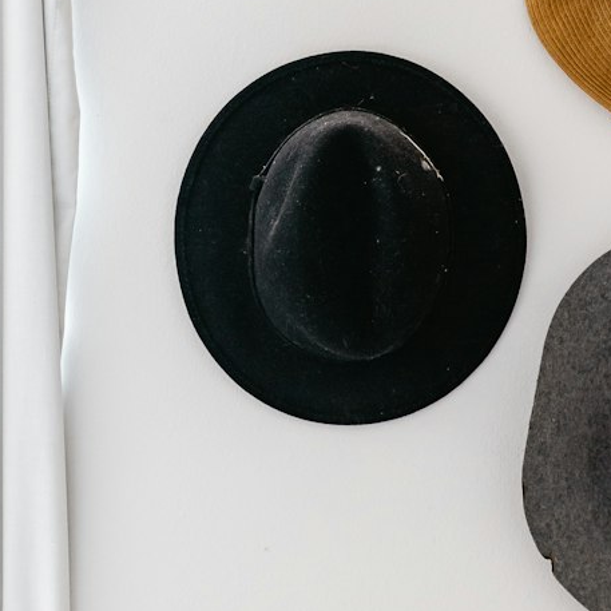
Test: the hat crown @ (349, 237) width greater than 0.096 m?
yes

